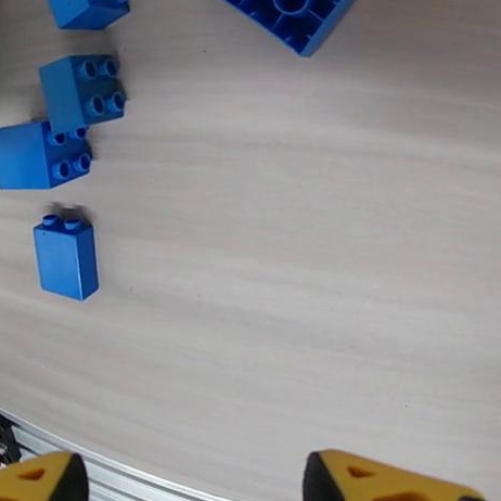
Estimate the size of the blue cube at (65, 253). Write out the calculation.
Actual size ≈ 4.3 cm
Edge pixels: (62, 219), (70, 298)
Apparent size = √((70 - 62)² + (298 - 219)²) = 79 px
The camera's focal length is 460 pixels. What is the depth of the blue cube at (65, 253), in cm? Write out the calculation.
Distance from the camera = focal length × actual size / apparent size = 460 × 4.3 / 79 = 25.0 cm
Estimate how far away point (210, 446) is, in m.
0.263
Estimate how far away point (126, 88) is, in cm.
20.1
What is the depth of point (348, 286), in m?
0.192
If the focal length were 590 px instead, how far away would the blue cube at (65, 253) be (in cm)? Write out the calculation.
Distance from the camera = focal length × actual size / apparent size = 590 × 4.3 / 79 = 32.1 cm
